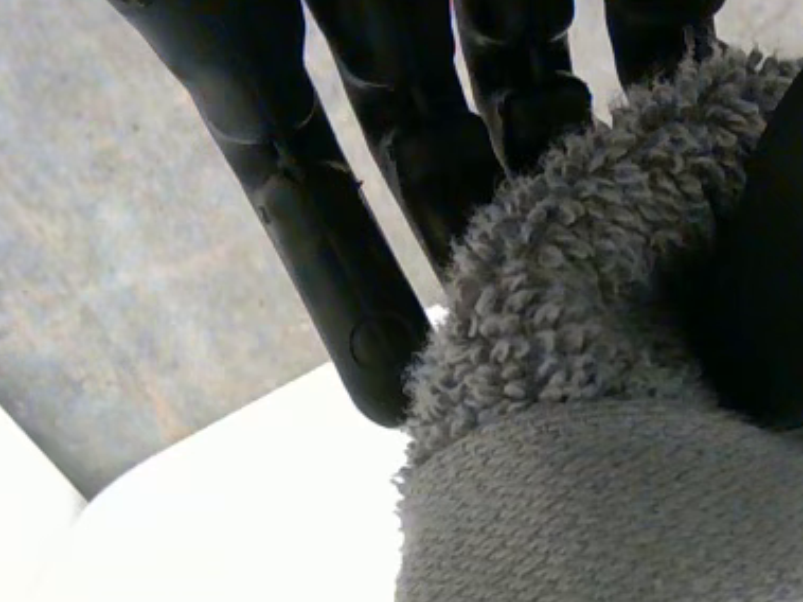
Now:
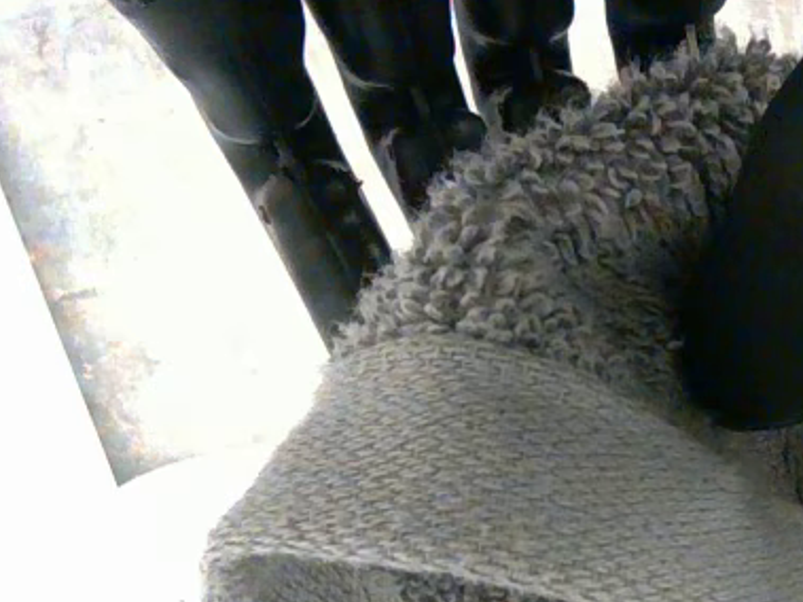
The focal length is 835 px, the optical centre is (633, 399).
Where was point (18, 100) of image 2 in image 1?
out of view
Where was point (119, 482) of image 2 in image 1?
[85, 500]
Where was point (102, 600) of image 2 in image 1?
[107, 593]
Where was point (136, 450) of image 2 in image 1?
[93, 465]
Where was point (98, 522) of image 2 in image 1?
[82, 535]
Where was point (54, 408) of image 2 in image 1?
[2, 449]
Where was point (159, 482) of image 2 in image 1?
[125, 486]
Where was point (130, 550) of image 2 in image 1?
[117, 548]
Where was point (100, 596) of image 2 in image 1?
[104, 591]
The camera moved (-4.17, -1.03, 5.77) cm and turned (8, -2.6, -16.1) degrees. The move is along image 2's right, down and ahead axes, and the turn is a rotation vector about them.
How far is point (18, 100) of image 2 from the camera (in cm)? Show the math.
Same point in image 1: out of view, so can't triangulate
Depth by eye: about 54.5 cm
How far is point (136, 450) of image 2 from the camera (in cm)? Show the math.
Same point in image 1: (93, 465)
Lens distortion: small
Corrected for the turn = (93, 465) rotated by (-8, 2.6, 16.1) degrees = (128, 433)
Disparity in y = 433 - 450 = -17 px
Pixels from centre = 433 - 399 = 34 px
Depth = (focal length * move down - pixels from centre * move ahead) / disparity = (835 * (-1.03) - 34 * 5.77) / (-17) = (-860.05 - 196.18) / (-17) = -1056.23 / (-17) = 62.1 cm
